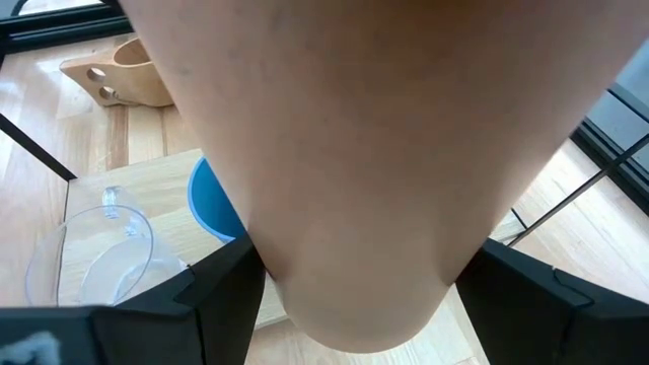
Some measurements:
Does the blue cup @ <210, 206> lie left or right of the jaws?
[A] right
[B] left
=> B
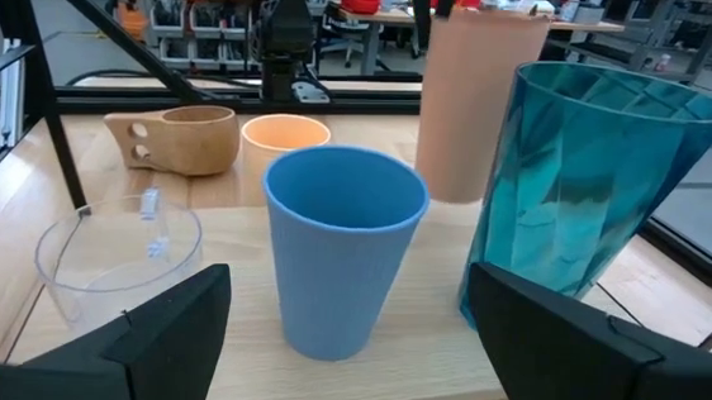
Does the teal tumbler @ <606, 133> lie left or right of the jaws?
[A] right
[B] left
=> A
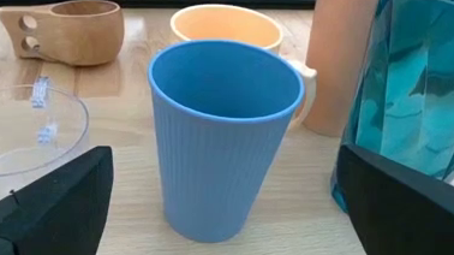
Does the blue cup @ <228, 90> lie left or right of the jaws?
[A] left
[B] right
=> B
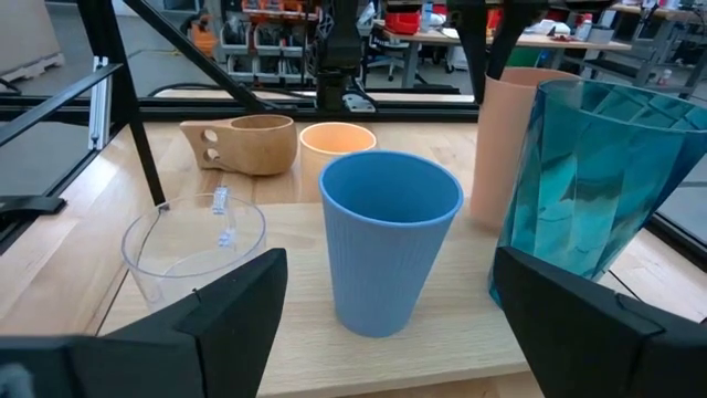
Does the tan mug @ <246, 145> lie left or right of the jaws?
[A] left
[B] right
=> A
